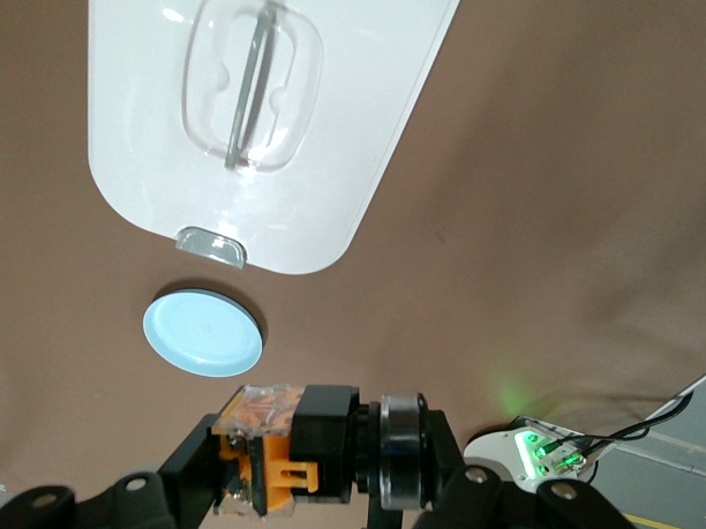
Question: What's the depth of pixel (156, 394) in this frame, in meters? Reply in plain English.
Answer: The estimated depth of pixel (156, 394) from the camera is 0.829 metres.

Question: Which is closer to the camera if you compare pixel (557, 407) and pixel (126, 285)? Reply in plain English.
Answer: In the comparison between pixel (557, 407) and pixel (126, 285), the closer to the camera is pixel (126, 285).

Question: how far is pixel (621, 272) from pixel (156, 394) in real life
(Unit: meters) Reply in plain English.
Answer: From pixel (156, 394) to pixel (621, 272) it is 0.801 metres.

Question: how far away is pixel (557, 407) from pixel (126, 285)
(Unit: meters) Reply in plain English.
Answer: distance from pixel (126, 285) to pixel (557, 407) is roughly 0.746 metres

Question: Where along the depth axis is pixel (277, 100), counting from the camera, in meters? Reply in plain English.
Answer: Pixel (277, 100) appears at a camera distance of 0.341 metres.

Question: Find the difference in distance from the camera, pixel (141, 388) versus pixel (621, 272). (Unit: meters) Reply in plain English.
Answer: The depth gap between pixel (621, 272) and the farther pixel (141, 388) is 0.219 metres.

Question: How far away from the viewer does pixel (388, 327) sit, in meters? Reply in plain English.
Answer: The distance between the lens and pixel (388, 327) is 0.691 metres.

